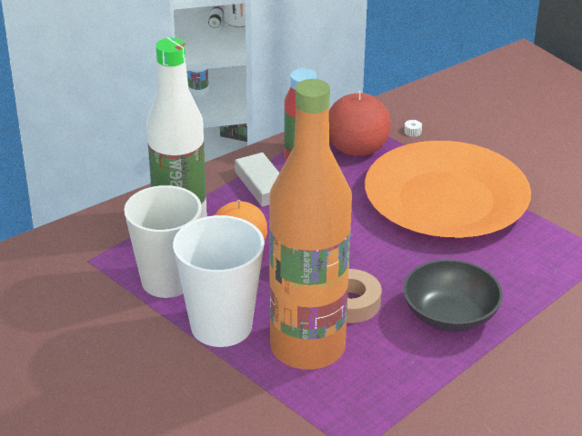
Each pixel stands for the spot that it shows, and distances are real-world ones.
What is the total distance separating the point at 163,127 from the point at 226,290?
209 mm

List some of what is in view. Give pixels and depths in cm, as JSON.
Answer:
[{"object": "bowl", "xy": [452, 294], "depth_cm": 138.3}, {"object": "plate", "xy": [447, 189], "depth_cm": 153.3}]

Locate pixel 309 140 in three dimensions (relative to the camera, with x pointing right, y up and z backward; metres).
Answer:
(0.016, 0.068, -1.161)

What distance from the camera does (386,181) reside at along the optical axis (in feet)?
5.028

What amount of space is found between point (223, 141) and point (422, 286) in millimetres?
1653

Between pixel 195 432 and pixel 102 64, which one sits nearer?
pixel 195 432

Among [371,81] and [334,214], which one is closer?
[334,214]

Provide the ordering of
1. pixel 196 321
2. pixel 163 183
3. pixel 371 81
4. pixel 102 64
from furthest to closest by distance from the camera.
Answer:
pixel 371 81 > pixel 102 64 > pixel 163 183 > pixel 196 321

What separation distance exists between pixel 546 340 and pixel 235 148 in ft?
5.568

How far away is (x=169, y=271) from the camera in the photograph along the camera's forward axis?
1.355 m

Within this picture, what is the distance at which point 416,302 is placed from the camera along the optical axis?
1.363 m

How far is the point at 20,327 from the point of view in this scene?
4.412 feet

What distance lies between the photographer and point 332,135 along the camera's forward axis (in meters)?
1.566

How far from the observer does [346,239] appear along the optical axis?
48.16 inches

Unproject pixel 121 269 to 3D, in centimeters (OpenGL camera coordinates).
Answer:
(-18.3, -5.5, -141.9)

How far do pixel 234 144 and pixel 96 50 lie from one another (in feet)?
1.800

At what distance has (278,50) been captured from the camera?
8.222 ft

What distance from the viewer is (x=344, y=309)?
1278mm
